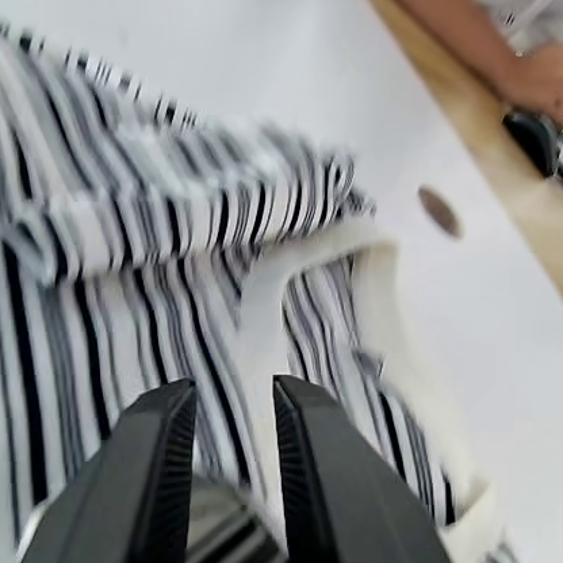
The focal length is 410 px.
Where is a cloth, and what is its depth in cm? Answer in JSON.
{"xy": [52, 245], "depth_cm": 12.1}
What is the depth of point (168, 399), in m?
0.085
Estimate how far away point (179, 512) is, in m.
0.075
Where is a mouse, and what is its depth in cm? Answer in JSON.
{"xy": [532, 130], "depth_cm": 50.0}
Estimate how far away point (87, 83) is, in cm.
16.1
